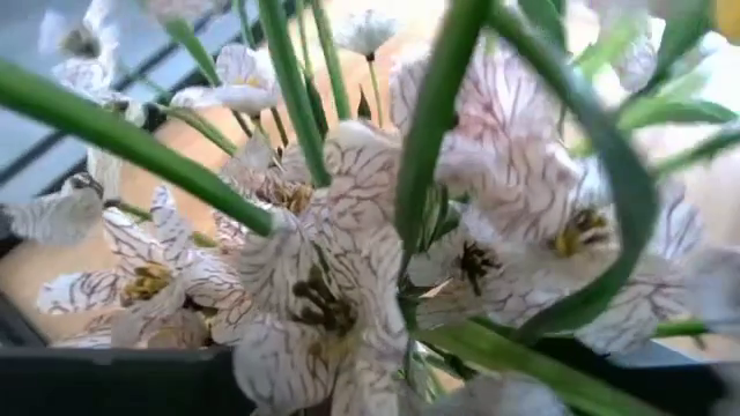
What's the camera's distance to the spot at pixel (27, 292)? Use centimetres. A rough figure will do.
39 centimetres
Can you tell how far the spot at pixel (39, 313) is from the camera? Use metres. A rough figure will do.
0.38 metres
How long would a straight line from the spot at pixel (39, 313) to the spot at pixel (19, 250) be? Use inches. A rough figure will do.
3 inches
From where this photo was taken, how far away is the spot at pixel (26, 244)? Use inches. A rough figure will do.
16 inches
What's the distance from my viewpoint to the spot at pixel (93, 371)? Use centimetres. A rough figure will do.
4 centimetres
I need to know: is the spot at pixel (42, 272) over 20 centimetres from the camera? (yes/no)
yes
